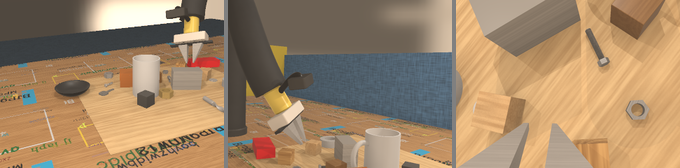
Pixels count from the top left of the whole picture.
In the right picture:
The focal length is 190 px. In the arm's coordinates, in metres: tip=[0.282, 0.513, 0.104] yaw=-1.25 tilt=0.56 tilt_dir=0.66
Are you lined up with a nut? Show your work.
Nut: at (643, 107)
Where the gripper would land: (554, 123)
Error right in the picture: about 0.079 m
Error up in the picture: about 0.016 m
Picture right, in the arm's axes = (cos(yaw), sin(yaw)) = (cos(-1.25), sin(-1.25)) = (0.315, -0.949)
Picture up, in the arm's axes = (-sin(yaw), cos(yaw)) = (0.949, 0.315)
Move = error right * picture right + error up * picture up = 0.079 * (0.315, -0.949) + 0.016 * (0.949, 0.315) = (0.040, -0.070) m
New position = tip + move = (0.282, 0.513) + (0.040, -0.070) = (0.322, 0.443) m
Length of the move = sqrt(0.040^2 + (-0.070)^2) = 0.081 m
Lined up (within 0.02 m)? 0.081 >= 0.02, so no
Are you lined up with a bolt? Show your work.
Bolt: at (597, 48)
Where the gripper would land: (554, 123)
Error right in the picture: about 0.041 m
Error up in the picture: about 0.069 m
Picture right, in the arm's axes = (cos(yaw), sin(yaw)) = (cos(-1.25), sin(-1.25)) = (0.315, -0.949)
Picture up, in the arm's axes = (-sin(yaw), cos(yaw)) = (0.949, 0.315)
Move = error right * picture right + error up * picture up = 0.041 * (0.315, -0.949) + 0.069 * (0.949, 0.315) = (0.078, -0.017) m
New position = tip + move = (0.282, 0.513) + (0.078, -0.017) = (0.360, 0.496) m
Length of the move = sqrt(0.078^2 + (-0.017)^2) = 0.080 m
Lined up (within 0.02 m)? 0.080 >= 0.02, so no
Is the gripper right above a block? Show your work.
Block: at (497, 112)
Where the gripper would land: (554, 123)
Error right in the picture: about -0.040 m
Error up in the picture: about 0.009 m
Picture right, in the arm's axes = (cos(yaw), sin(yaw)) = (cos(-1.25), sin(-1.25)) = (0.315, -0.949)
Picture up, in the arm's axes = (-sin(yaw), cos(yaw)) = (0.949, 0.315)
Move = error right * picture right + error up * picture up = -0.040 * (0.315, -0.949) + 0.009 * (0.949, 0.315) = (-0.004, 0.041) m
New position = tip + move = (0.282, 0.513) + (-0.004, 0.041) = (0.278, 0.554) m
Length of the move = sqrt((-0.004)^2 + 0.041^2) = 0.041 m
Lined up (within 0.02 m)? 0.041 >= 0.02, so no
